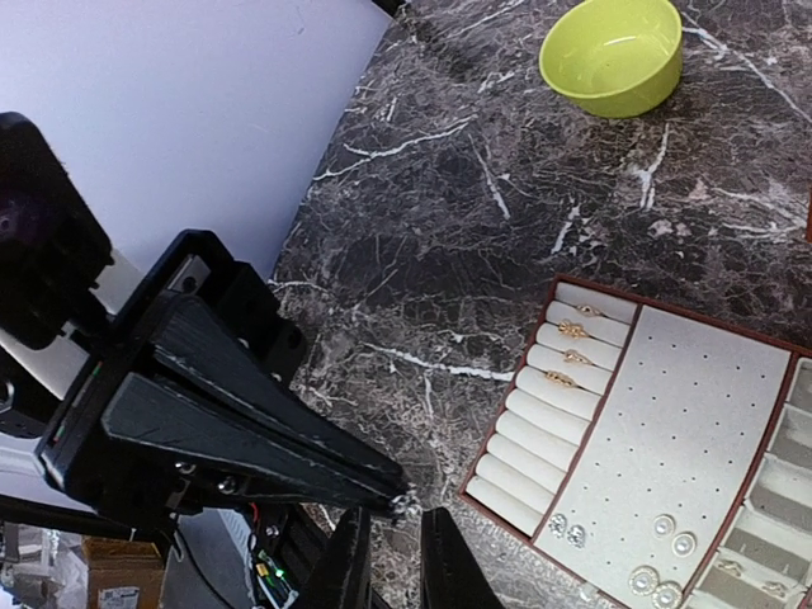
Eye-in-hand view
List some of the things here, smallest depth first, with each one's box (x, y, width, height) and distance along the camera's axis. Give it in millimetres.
gold ring: [717, 560, 26, 17]; 137 mm
jewelry box: [461, 275, 351, 334]; 181 mm
gold ring: [558, 320, 32, 19]; 240 mm
yellow-green bowl: [539, 0, 144, 118]; 276 mm
cardboard box: [82, 538, 83, 71]; 556 mm

